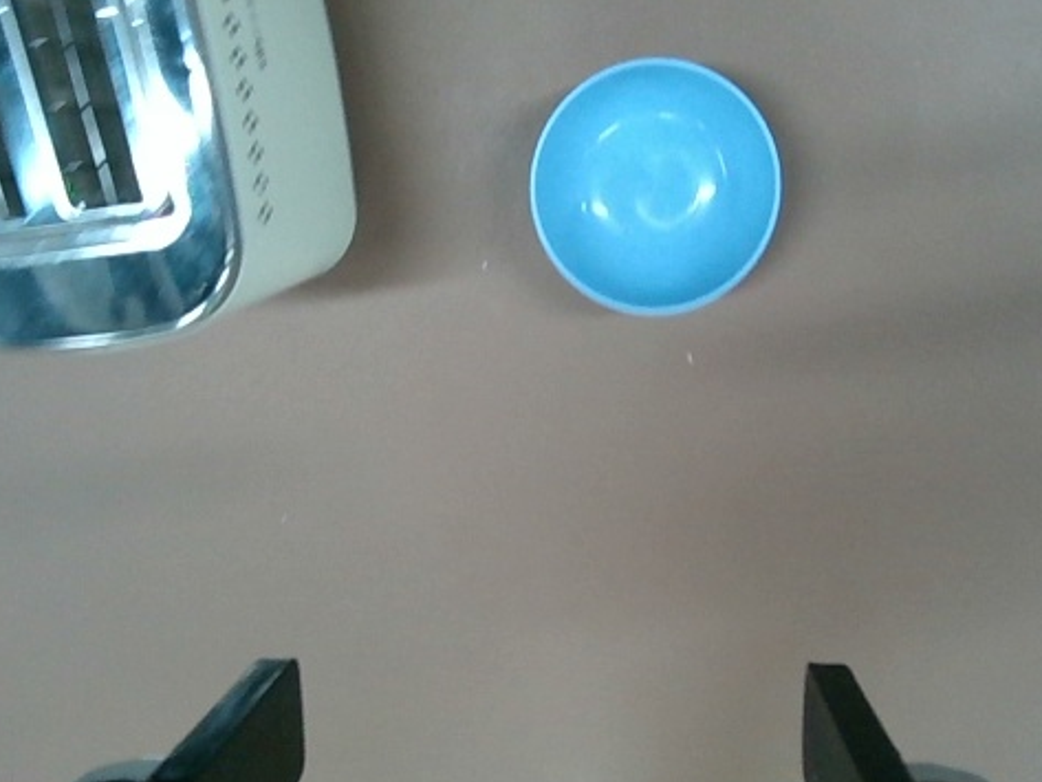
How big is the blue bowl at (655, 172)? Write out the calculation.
Physical size ~ 13.8 cm
Edges: (656, 60), (656, 313)
Size in pixels = 313 - 60 = 253 px
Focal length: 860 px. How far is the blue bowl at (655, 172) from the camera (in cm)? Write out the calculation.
Distance = focal length * physical size / size in pixels = 860 * 13.8 / 253 = 46.9 cm
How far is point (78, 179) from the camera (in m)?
0.366
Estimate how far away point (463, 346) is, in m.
0.544
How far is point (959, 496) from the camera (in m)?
0.557
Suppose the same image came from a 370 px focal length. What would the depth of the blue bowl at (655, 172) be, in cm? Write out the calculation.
Distance = focal length * physical size / size in pixels = 370 * 13.8 / 253 = 20.2 cm
